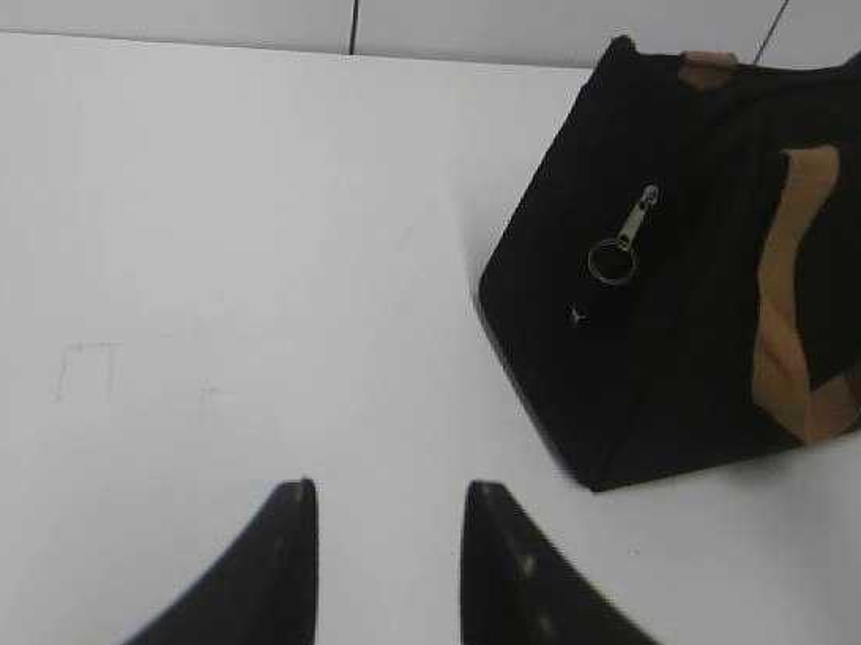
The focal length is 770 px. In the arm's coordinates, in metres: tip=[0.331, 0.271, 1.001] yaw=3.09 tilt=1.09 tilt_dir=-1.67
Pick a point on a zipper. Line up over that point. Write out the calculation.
Zipper: at (626, 240)
Going straight down, the gripper lands: below the image
Error right in the image ≈ 0.112 m
Error up in the image ≈ 0.198 m
Image right, in the arm's axes = (cos(yaw), sin(yaw)) = (cos(3.09), sin(3.09)) = (-0.999, 0.052)
Image up, in the arm's axes = (-sin(yaw), cos(yaw)) = (-0.052, -0.999)
Move = error right × image right + error up × image up = 0.112 × (-0.999, 0.052) + 0.198 × (-0.052, -0.999) = (-0.122, -0.192) m
Target = tip + move = (0.331, 0.271) + (-0.122, -0.192) = (0.209, 0.079) m
Distance to move = √((-0.122)² + (-0.192)²) = 0.227 m
Lined up to begin with (within 0.02 m)? 0.227 ≥ 0.02, so no
